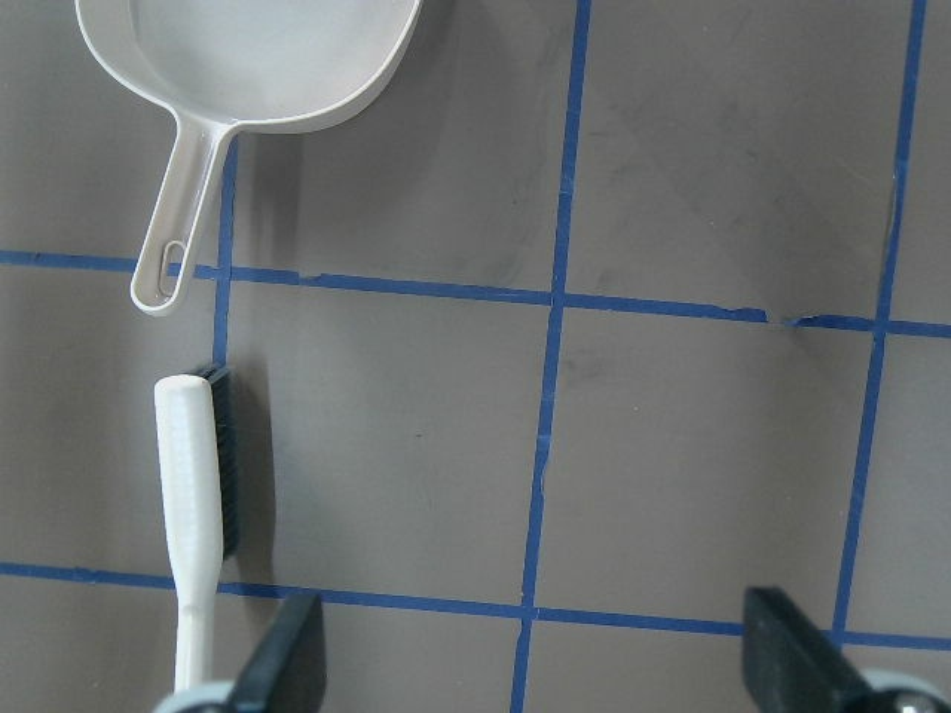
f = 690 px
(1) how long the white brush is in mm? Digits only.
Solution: 210
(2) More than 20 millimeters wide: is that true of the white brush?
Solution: Yep
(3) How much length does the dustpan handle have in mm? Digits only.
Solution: 128
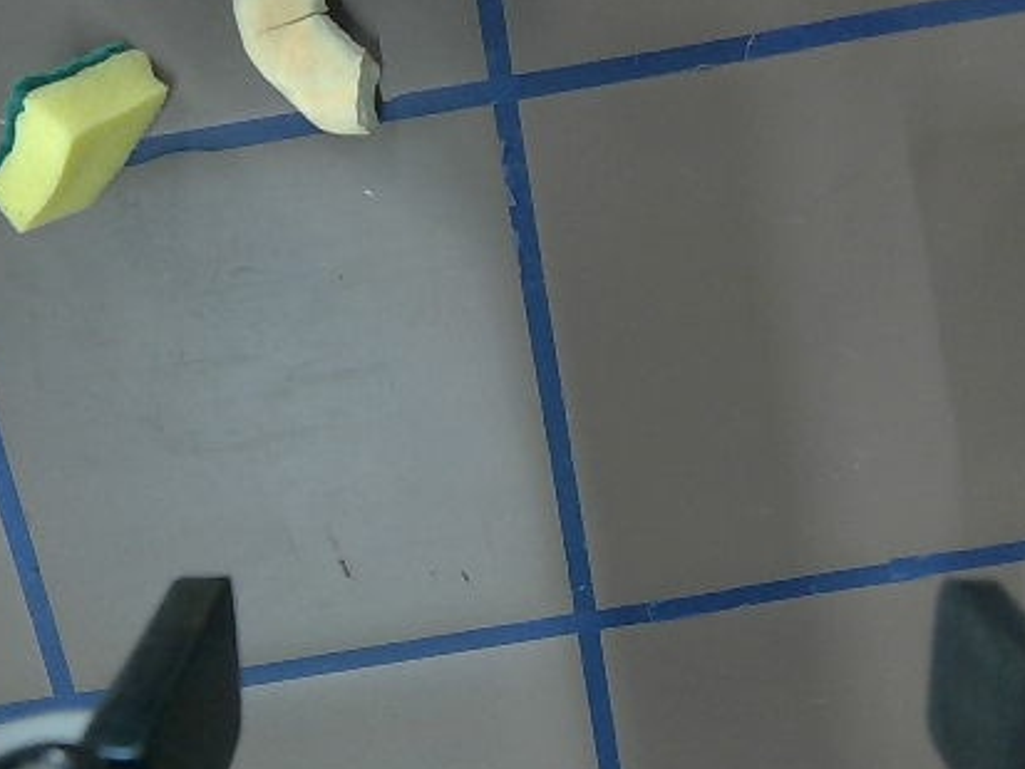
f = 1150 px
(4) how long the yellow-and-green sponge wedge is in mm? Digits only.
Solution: 81
